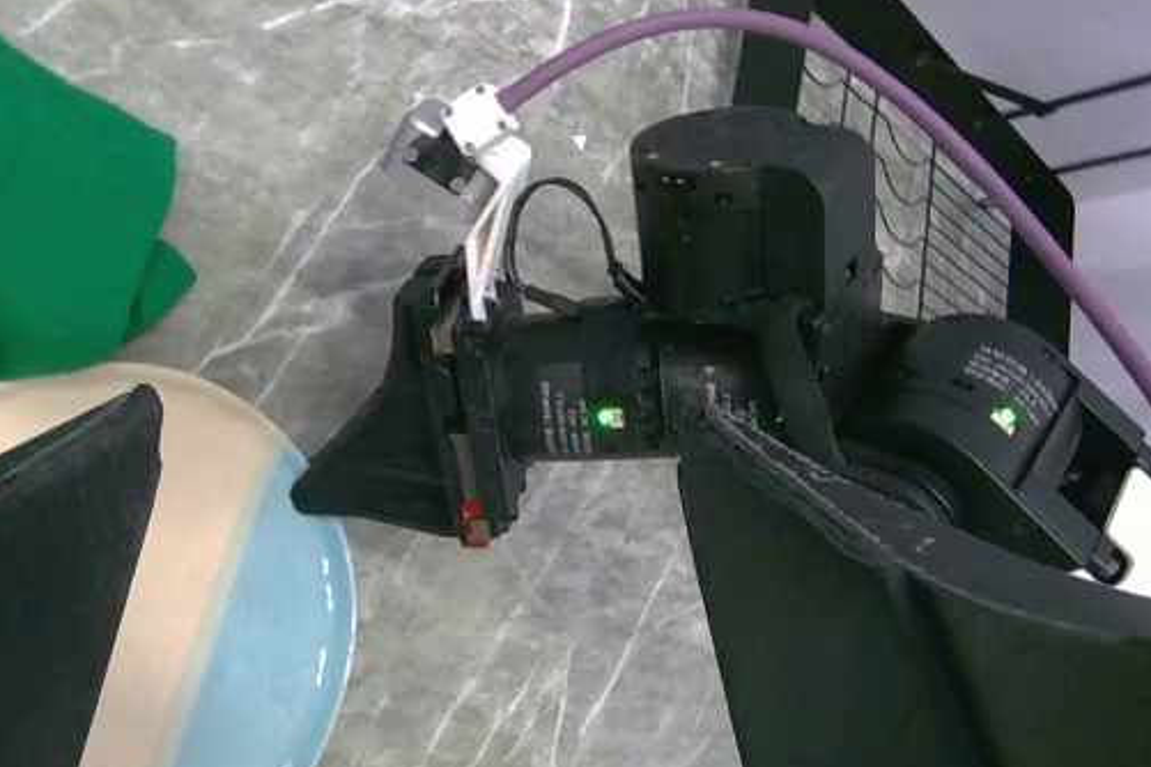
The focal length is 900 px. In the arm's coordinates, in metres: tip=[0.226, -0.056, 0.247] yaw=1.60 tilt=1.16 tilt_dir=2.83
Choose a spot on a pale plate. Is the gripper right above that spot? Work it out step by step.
Pale plate: pixel (230, 667)
Spot straight below the gripper: (51, 437)
Gap right in the picture ≈ 0.074 m
Gap up in the picture ≈ -0.090 m
Picture right, in the arm's axes = (cos(yaw), sin(yaw)) = (cos(1.60), sin(1.60)) = (-0.029, 1.000)
Picture up, in the arm's axes = (-sin(yaw), cos(yaw)) = (-1.000, -0.029)
Move = gap right · picture right + gap up · picture up = 0.074 · (-0.029, 1.000) + (-0.090) · (-1.000, -0.029) = (0.088, 0.077) m
Goal = tip + move = (0.226, -0.056) + (0.088, 0.077) = (0.314, 0.021) m
Distance to move = √(0.088² + 0.077²) = 0.117 m
Lined up (within 0.02 m)? 0.117 ≥ 0.02, so no
